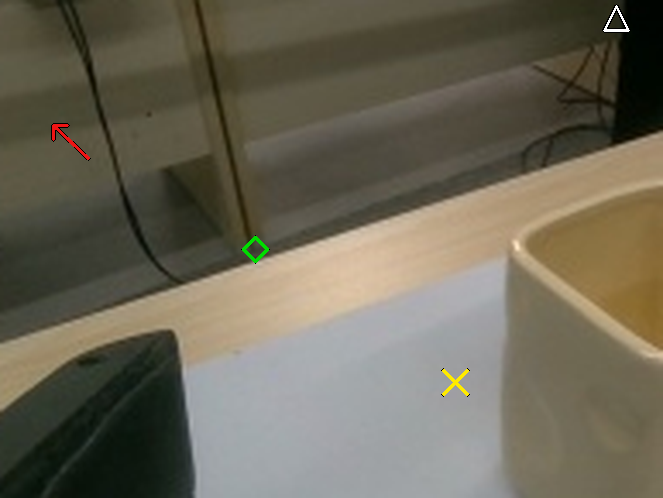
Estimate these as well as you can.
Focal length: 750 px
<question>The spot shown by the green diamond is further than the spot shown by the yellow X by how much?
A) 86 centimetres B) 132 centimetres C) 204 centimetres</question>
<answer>B</answer>
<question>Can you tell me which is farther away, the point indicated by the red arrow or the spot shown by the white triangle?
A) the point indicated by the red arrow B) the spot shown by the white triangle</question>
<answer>B</answer>
